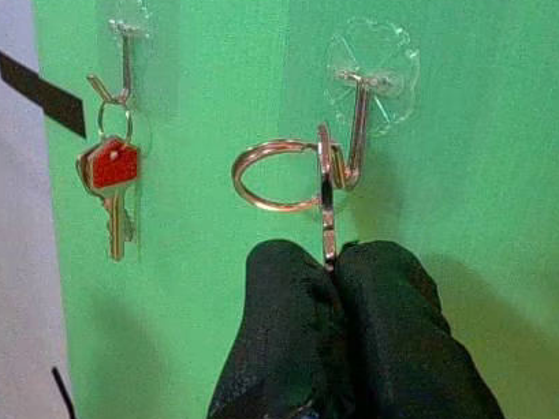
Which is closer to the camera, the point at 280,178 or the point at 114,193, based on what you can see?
the point at 280,178

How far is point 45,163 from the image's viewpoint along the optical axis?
0.287 meters

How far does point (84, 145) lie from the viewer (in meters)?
0.238

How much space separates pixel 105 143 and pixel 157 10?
4.8 centimetres

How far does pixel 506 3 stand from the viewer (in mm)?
96

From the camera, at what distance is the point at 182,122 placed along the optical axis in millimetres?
178

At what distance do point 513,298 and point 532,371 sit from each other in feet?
0.050

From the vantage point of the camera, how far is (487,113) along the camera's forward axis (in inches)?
4.05

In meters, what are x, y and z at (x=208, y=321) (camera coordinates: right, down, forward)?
(-0.025, 0.040, 0.196)

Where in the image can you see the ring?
(275,175)

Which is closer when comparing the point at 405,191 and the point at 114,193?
the point at 405,191

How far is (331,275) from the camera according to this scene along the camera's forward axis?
0.314 feet

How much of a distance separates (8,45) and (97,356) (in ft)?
0.554

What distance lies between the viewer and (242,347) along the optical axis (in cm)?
7.0

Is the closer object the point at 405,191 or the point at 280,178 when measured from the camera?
the point at 405,191

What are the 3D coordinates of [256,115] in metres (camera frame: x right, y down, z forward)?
(-0.006, -0.025, 0.150)

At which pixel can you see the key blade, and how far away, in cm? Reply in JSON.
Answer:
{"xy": [328, 228], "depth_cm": 12.1}

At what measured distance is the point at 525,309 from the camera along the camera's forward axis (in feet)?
0.347
